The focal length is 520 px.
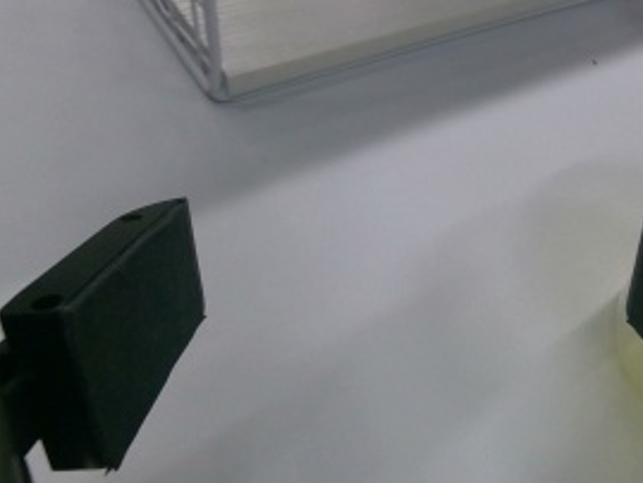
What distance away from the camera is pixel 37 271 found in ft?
0.554

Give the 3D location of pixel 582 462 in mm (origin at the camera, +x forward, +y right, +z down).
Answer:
(145, 77, 65)

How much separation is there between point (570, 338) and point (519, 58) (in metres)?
0.157

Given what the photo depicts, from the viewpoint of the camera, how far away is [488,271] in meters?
0.181

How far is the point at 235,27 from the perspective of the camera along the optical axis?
0.223 m

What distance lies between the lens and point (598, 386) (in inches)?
6.27

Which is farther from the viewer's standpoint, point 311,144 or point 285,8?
point 285,8

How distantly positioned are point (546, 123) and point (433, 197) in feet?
0.260

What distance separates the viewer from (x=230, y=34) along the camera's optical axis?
0.220 meters

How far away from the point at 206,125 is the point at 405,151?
8.0 cm

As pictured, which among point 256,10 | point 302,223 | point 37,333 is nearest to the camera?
point 37,333

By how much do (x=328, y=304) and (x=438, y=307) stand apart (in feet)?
0.121

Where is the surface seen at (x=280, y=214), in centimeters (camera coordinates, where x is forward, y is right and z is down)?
(18.9, -1.4, -1.0)

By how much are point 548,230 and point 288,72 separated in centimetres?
12.3

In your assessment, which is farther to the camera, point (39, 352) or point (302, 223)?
point (302, 223)

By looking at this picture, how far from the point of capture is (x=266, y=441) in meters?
0.143

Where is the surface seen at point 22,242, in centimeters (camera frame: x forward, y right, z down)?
(17.4, -9.3, 0.0)

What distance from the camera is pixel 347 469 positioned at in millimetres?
140

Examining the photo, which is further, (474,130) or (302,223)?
(474,130)

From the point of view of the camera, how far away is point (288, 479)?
0.452 feet

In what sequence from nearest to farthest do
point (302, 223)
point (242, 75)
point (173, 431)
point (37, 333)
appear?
1. point (37, 333)
2. point (173, 431)
3. point (302, 223)
4. point (242, 75)

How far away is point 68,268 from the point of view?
77 mm
